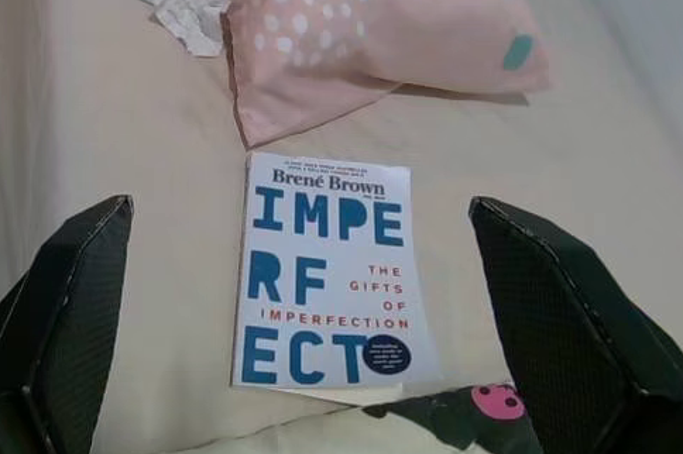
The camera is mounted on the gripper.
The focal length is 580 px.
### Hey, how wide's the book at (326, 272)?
Measured across, the book at (326, 272) comes to 5.8 inches.

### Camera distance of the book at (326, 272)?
Looking through the camera, the book at (326, 272) is about 18.9 inches away.

